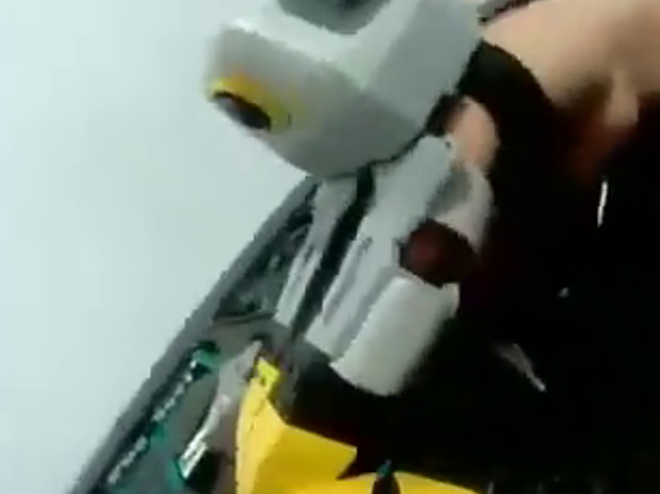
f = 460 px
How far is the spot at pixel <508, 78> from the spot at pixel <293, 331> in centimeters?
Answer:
Around 10.8 cm.
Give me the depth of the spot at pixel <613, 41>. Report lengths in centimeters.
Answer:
Around 13.6 cm.
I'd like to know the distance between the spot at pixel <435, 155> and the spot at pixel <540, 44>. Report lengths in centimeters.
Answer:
Around 6.8 cm.
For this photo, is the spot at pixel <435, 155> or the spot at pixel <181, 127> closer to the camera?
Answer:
The spot at pixel <435, 155>.
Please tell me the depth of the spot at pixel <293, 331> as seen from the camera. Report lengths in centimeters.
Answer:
Around 15.1 cm.
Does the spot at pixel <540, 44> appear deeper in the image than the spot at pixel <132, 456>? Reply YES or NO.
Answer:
NO.
